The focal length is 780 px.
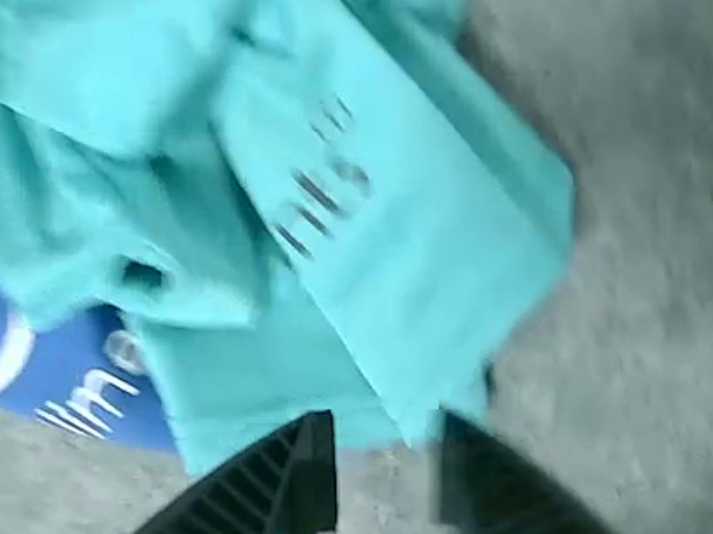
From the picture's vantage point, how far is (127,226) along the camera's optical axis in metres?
0.197

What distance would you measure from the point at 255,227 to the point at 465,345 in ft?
0.225

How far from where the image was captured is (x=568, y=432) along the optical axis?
240 millimetres

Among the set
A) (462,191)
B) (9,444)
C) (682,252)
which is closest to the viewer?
(462,191)

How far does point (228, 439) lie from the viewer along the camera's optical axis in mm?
233

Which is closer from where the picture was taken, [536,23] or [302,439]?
[302,439]

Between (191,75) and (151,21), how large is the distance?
1.6cm

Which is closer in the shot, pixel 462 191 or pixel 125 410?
pixel 462 191

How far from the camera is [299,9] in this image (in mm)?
198

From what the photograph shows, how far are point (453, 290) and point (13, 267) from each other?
0.388ft

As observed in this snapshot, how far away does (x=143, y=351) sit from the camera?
0.773 ft

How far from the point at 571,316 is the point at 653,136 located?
0.058 metres

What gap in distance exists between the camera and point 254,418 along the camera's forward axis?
0.234 meters

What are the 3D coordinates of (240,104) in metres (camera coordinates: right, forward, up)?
(-0.031, 0.210, 0.043)

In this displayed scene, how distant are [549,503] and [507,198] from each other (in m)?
0.116

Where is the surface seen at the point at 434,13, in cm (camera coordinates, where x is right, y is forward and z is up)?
(2.2, 22.6, 7.2)

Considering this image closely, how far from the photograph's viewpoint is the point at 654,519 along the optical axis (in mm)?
237

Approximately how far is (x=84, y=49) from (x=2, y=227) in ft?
0.178

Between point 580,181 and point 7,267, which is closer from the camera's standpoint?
point 7,267

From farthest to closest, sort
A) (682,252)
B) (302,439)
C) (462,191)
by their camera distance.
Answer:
(682,252), (462,191), (302,439)

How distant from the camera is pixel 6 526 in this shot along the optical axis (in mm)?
275

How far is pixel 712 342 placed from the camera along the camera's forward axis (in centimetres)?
23.1

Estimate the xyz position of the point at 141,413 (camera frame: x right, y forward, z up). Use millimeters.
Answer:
(-67, 246, -46)
